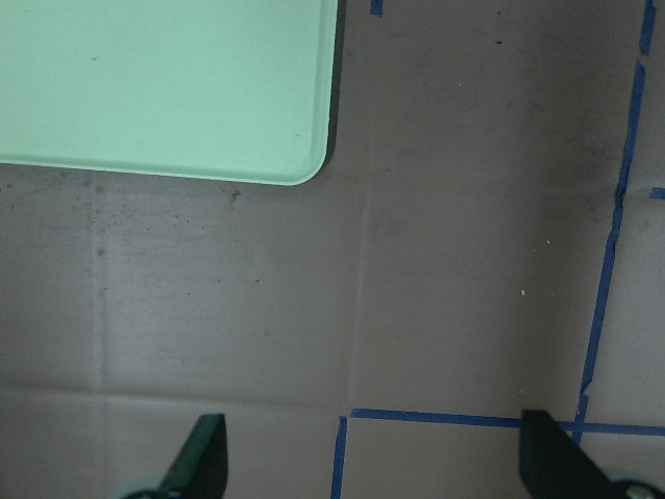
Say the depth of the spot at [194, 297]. approximately 458 mm
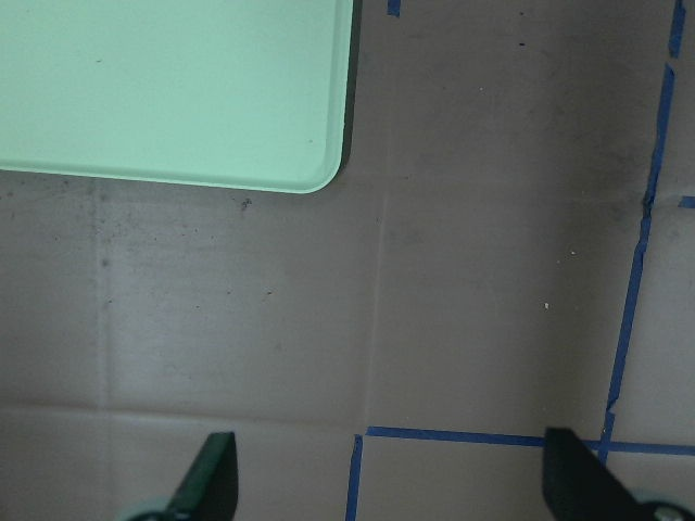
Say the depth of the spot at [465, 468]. approximately 487 mm
